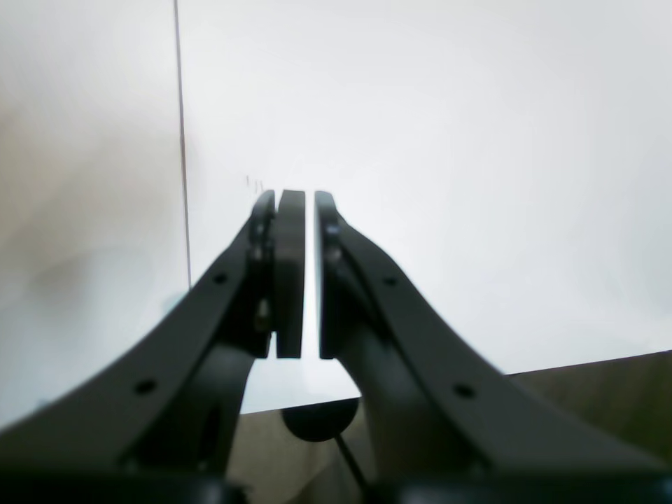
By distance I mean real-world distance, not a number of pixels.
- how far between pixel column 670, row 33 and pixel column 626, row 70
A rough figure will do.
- 0.04 metres
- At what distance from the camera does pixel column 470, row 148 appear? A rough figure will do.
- 0.23 metres
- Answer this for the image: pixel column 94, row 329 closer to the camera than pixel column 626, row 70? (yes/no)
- yes
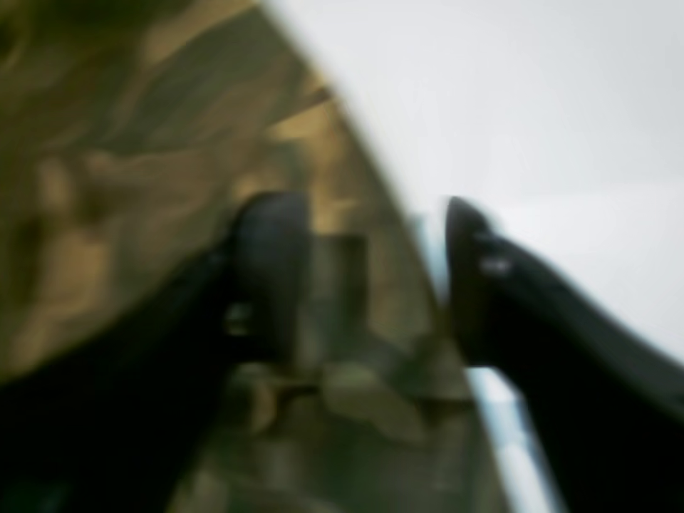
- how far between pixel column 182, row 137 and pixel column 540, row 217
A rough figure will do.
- 0.13 metres
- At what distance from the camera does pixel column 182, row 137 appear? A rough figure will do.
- 0.13 metres
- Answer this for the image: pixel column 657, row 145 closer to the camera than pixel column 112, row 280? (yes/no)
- no
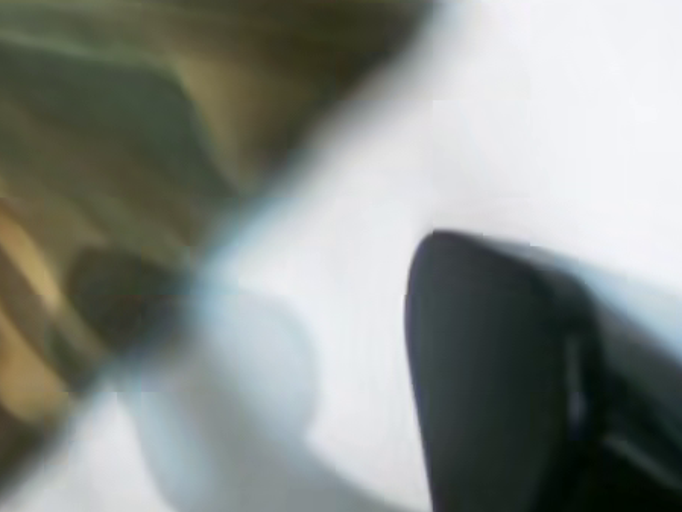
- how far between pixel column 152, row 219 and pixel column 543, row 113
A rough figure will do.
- 0.06 metres
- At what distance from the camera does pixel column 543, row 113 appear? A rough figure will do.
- 0.11 metres
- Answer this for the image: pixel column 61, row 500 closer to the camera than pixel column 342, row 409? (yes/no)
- no
